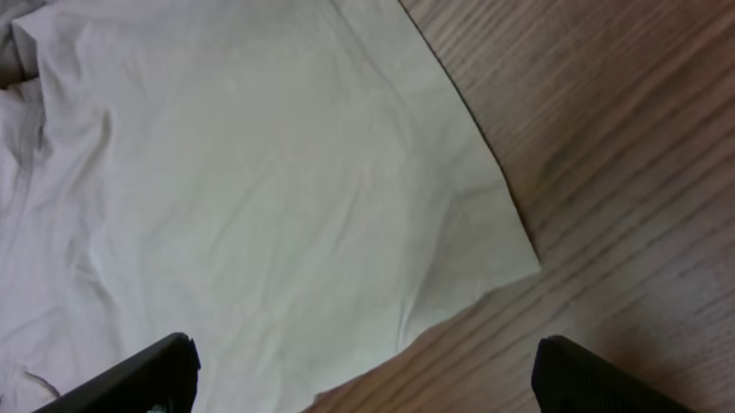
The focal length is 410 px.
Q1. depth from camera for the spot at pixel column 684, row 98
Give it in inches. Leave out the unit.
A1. 7.1

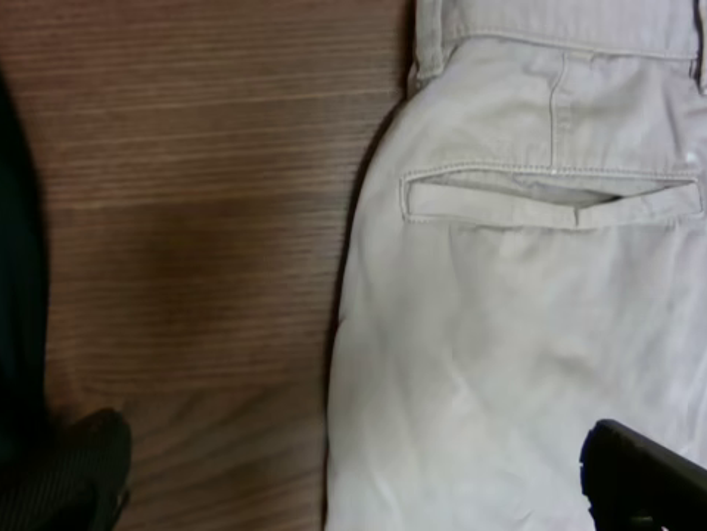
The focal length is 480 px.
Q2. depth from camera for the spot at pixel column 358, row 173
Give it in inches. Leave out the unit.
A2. 8.9

